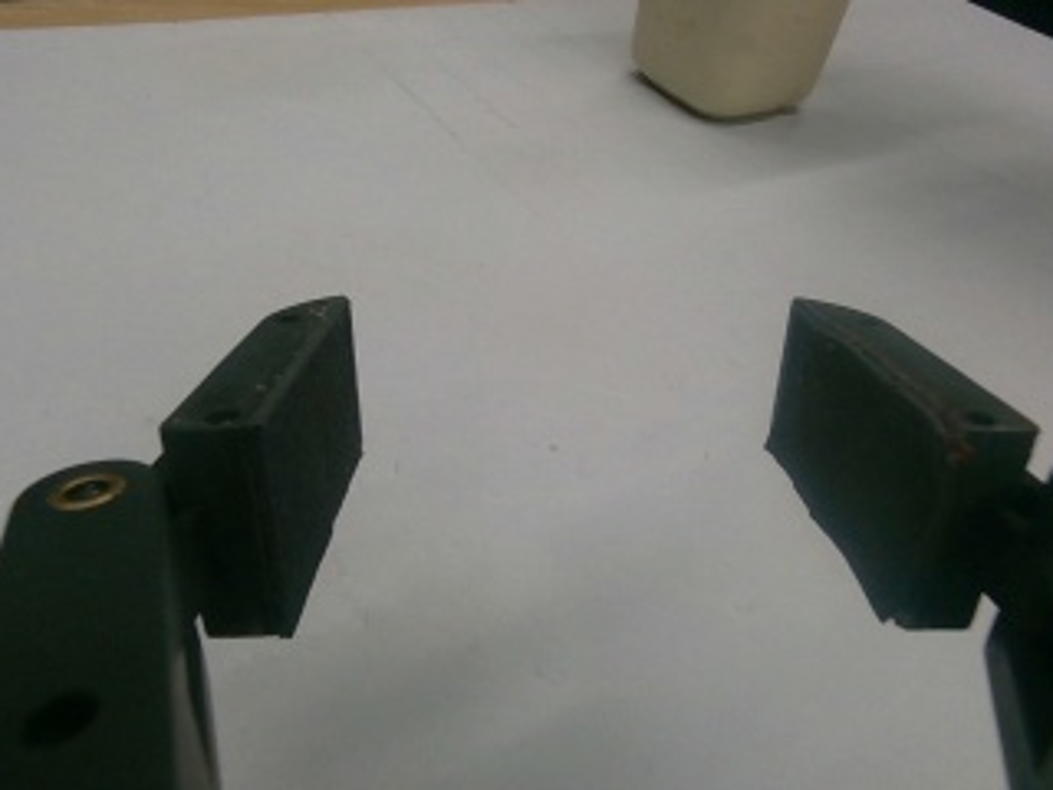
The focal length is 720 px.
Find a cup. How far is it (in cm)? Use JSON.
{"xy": [738, 57], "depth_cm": 33.4}
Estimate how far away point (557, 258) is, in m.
0.260
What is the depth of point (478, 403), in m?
0.205
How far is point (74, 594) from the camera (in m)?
0.061
